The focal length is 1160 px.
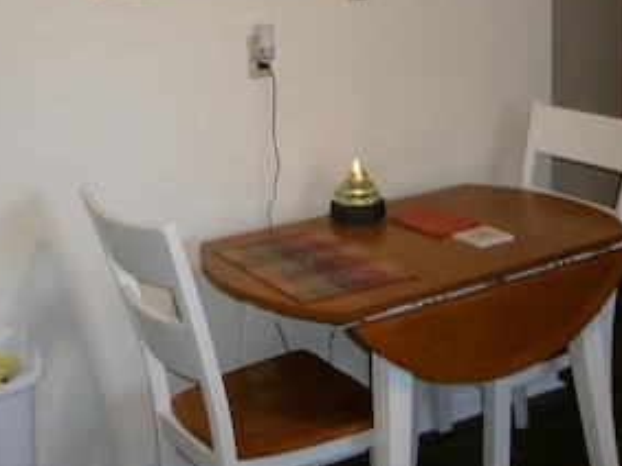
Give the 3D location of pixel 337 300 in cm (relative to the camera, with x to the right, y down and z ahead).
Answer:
(5, 13, 228)

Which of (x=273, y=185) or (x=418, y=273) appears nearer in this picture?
(x=418, y=273)

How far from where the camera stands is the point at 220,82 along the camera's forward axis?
2.76 meters

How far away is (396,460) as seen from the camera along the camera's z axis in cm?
236

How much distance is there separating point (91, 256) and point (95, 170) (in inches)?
8.0

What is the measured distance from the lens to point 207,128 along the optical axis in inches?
109

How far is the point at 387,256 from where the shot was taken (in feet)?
8.37

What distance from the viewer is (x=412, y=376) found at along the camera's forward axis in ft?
7.64

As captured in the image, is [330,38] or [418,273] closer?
[418,273]

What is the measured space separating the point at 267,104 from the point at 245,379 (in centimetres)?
68

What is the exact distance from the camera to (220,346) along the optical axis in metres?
2.93

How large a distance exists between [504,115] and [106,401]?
53.5 inches

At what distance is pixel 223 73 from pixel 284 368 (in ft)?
2.34

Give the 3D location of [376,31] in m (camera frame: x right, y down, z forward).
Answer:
(0.17, -0.52, 2.98)

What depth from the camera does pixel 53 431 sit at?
2748 mm

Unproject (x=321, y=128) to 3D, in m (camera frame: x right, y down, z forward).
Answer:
(0.03, -0.27, 2.95)

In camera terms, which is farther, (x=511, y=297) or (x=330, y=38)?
(x=330, y=38)

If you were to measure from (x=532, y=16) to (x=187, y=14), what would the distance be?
1092 mm

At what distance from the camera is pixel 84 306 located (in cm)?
272

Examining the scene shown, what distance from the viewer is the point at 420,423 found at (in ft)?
10.8

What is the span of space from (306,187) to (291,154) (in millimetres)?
103
